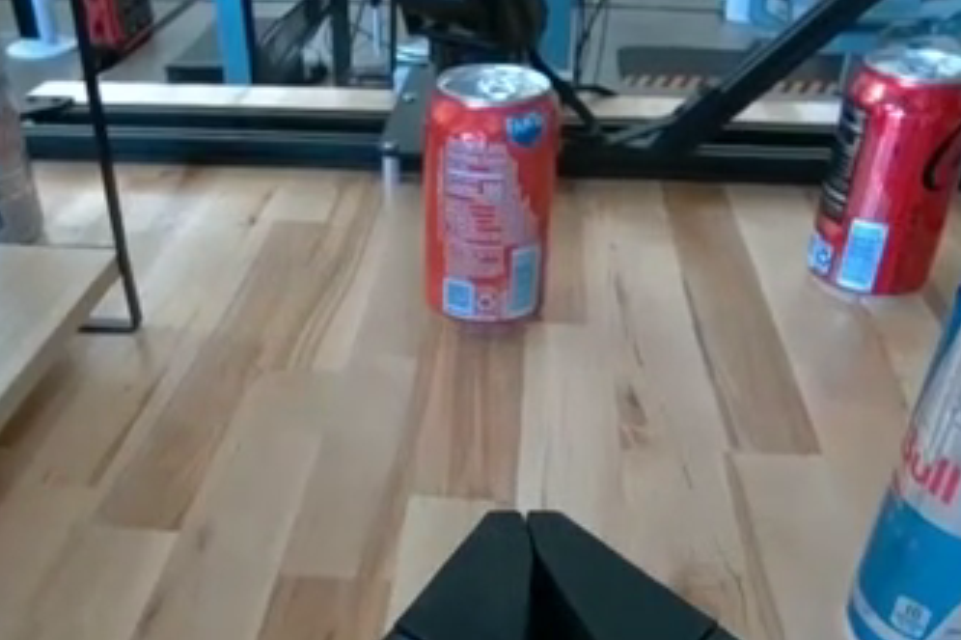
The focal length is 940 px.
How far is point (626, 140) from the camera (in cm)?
65.9
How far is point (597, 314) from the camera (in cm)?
51.2
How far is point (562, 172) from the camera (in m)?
0.67
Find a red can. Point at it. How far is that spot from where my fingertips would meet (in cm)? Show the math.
Where the fingertips would meet: pixel (530, 557), depth ≈ 11.0 cm
Red can: pixel (490, 125), depth ≈ 43.2 cm
Ahead = object depth − fingertip depth = 43.2 − 11.0 = 32.2 cm
Right of the fingertips ≈ 1.2 cm
Down from the fingertips ≈ -14.2 cm
Straight-line distance = √(ahead² + right² + down²) = √(32.2² + 1.2² + (-14.2)²) = 35.2 cm
